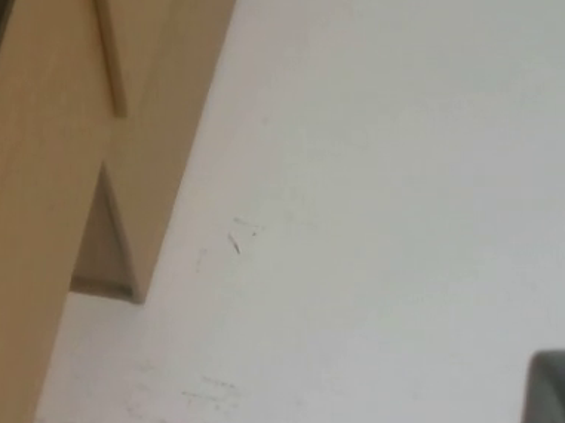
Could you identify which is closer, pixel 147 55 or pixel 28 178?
pixel 28 178

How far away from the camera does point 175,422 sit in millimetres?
436

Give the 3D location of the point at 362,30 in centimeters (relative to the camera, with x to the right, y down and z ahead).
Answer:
(5.2, -11.8, 59.5)

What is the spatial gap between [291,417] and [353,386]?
1.39 inches

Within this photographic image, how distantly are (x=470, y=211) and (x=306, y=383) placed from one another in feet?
0.464

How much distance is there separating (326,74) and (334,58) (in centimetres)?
1.5

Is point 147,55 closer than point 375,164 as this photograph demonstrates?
Yes

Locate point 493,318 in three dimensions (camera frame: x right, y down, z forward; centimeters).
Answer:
(10.9, 5.5, 46.8)

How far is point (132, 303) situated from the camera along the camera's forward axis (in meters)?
0.476

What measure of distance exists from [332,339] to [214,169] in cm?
13.1

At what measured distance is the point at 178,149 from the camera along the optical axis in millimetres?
499

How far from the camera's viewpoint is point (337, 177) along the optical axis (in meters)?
0.524

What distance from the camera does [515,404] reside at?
0.439 meters

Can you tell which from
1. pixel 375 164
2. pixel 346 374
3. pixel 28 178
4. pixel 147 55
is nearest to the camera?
pixel 28 178

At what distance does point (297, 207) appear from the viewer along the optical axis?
20.15 inches

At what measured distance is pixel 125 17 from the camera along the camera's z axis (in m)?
0.338

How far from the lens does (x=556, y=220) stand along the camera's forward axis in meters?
0.504

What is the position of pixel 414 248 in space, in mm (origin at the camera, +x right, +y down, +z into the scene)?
(72, 20, 494)

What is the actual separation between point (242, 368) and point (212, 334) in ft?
0.084

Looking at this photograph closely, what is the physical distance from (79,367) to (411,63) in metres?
0.282

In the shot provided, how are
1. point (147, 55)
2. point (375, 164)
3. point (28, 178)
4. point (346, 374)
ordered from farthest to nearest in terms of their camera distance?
point (375, 164) > point (346, 374) > point (147, 55) > point (28, 178)

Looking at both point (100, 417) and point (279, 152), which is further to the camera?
point (279, 152)

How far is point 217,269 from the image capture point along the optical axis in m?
0.488
